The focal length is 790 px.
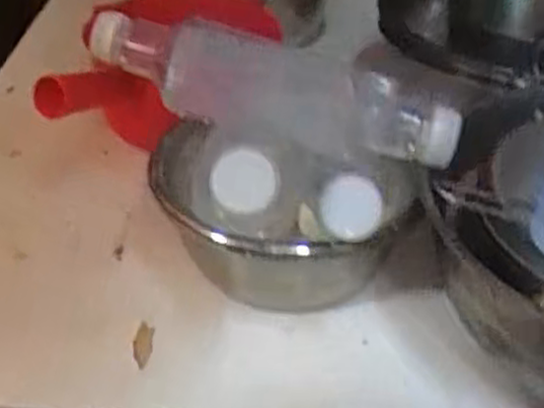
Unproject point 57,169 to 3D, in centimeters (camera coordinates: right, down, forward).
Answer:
(-21.2, -3.4, 77.7)

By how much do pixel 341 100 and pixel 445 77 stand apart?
0.250m

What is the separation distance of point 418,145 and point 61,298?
0.305 metres

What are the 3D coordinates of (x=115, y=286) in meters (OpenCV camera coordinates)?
(-0.126, 0.067, 0.634)

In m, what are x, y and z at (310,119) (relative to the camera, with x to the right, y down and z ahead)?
(0.028, -0.061, 0.571)

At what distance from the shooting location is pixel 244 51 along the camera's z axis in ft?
1.820

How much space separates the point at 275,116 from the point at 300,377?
19.3 cm

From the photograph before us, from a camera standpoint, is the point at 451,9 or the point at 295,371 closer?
the point at 295,371

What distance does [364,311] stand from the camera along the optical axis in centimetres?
62.4

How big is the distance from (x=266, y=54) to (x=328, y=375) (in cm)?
23.5

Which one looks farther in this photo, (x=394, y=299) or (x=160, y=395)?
(x=394, y=299)

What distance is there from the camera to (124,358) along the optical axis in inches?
22.91

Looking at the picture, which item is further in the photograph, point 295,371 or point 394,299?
point 394,299

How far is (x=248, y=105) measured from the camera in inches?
23.07

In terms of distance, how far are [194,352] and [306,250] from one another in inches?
5.03

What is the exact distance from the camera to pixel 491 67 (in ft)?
2.542

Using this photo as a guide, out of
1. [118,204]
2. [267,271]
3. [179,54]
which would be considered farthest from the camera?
[118,204]

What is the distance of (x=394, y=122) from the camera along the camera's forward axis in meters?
0.546

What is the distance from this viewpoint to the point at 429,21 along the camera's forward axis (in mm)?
901

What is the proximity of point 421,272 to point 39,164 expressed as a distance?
15.66 inches

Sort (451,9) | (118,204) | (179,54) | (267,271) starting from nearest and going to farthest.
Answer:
(267,271) → (179,54) → (118,204) → (451,9)

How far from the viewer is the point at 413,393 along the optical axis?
56.8cm

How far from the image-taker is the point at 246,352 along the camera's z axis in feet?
1.926
